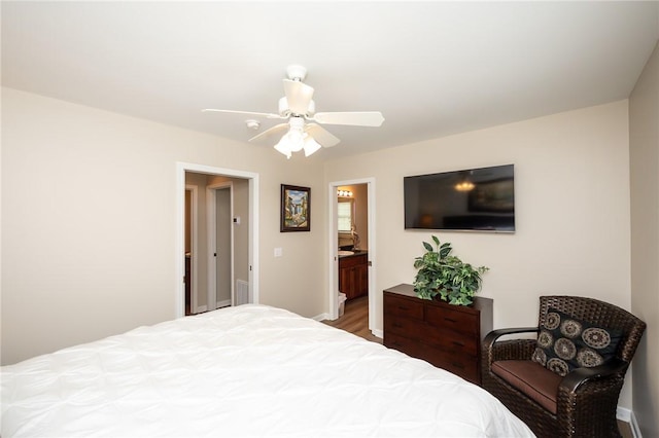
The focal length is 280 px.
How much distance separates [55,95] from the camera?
6.68ft

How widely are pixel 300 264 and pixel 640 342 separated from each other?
10.6ft

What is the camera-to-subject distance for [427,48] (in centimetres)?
148

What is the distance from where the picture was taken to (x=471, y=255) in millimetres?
2918

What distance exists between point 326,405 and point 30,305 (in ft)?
7.64

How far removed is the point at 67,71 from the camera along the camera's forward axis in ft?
5.65

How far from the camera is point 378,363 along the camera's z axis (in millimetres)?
1424

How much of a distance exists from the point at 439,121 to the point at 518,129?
0.75 m

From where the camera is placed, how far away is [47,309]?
81.7 inches

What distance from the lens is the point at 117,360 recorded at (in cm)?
144

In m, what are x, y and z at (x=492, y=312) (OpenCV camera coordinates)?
(1.61, 0.92, 2.75)

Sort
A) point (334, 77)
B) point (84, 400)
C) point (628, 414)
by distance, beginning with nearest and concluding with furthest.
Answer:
point (84, 400) → point (334, 77) → point (628, 414)

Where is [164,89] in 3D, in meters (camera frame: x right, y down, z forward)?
(-1.16, -0.91, 1.96)

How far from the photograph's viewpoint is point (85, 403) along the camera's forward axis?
110cm

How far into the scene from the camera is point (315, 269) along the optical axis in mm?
4121

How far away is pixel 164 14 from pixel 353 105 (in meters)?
1.32

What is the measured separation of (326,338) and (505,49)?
193 cm

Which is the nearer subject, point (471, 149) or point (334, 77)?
point (334, 77)

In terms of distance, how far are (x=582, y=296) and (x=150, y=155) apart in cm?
397

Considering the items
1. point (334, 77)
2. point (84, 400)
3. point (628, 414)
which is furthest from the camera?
point (628, 414)

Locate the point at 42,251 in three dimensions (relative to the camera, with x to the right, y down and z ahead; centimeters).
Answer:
(-212, 24, 205)

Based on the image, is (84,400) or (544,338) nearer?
(84,400)

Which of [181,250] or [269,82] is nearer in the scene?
[269,82]
